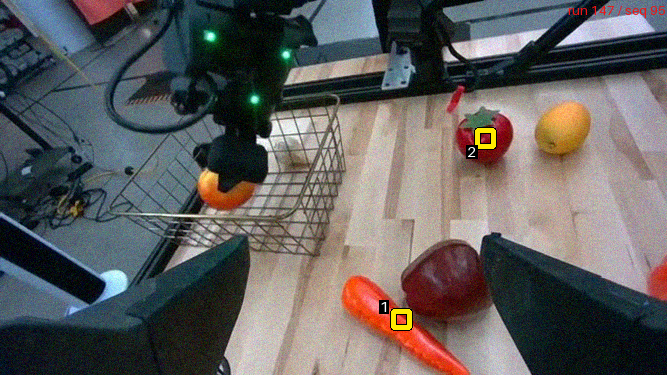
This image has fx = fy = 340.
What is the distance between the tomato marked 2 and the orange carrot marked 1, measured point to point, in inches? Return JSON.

{"estimate_in": 9.9}

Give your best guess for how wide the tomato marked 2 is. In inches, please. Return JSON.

{"estimate_in": 2.6}

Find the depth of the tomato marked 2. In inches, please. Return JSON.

{"estimate_in": 16.9}

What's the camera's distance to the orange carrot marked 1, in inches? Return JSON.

{"estimate_in": 12.9}

